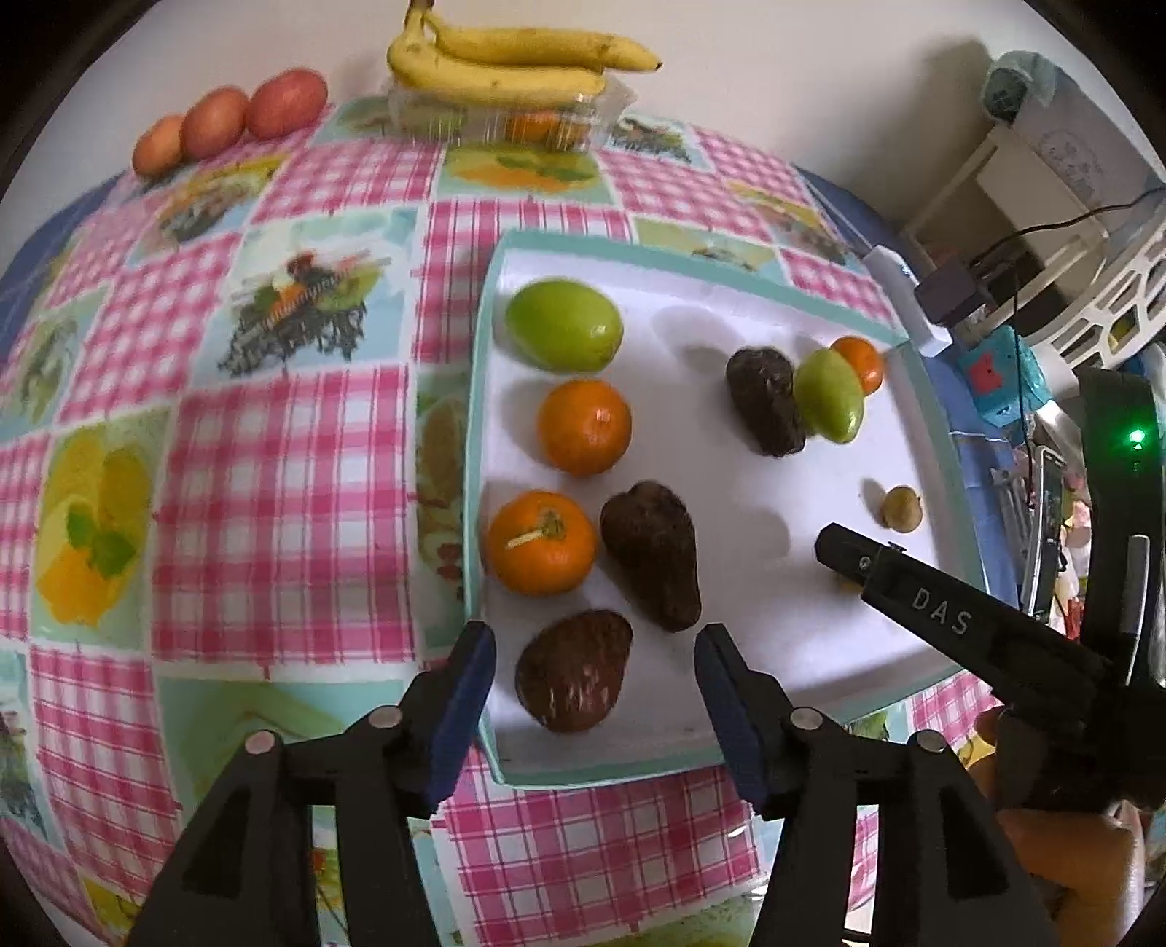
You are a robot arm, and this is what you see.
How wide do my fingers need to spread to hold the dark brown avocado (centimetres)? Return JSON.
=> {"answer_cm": 3.4}
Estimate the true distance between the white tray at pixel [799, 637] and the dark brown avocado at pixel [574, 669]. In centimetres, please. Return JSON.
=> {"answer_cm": 11.5}
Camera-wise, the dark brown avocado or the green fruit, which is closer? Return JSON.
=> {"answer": "dark brown avocado"}
